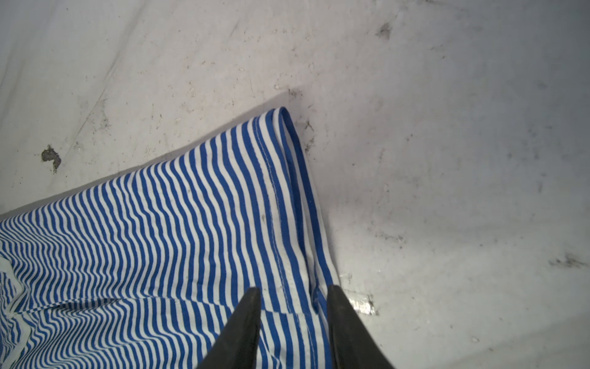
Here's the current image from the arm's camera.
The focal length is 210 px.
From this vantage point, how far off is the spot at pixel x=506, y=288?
It's roughly 11.0 cm from the lens.
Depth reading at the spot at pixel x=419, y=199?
It's 11.9 cm away.
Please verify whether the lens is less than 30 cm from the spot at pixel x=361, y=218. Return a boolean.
true
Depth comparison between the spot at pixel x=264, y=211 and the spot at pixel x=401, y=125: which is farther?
The spot at pixel x=264, y=211 is the more distant one.
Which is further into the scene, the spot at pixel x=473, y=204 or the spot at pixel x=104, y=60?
The spot at pixel x=104, y=60, it's more distant.
